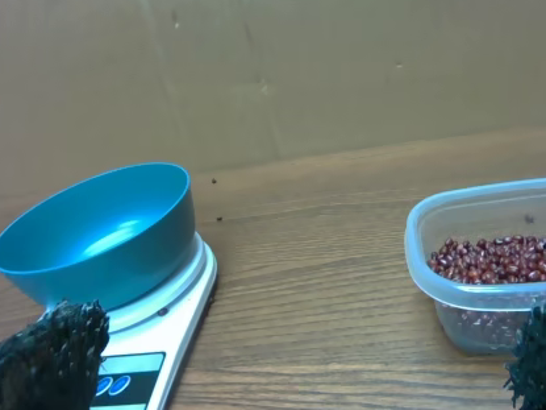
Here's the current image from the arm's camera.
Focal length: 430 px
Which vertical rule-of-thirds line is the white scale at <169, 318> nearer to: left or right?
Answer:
left
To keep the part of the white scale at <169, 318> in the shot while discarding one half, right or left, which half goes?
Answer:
right
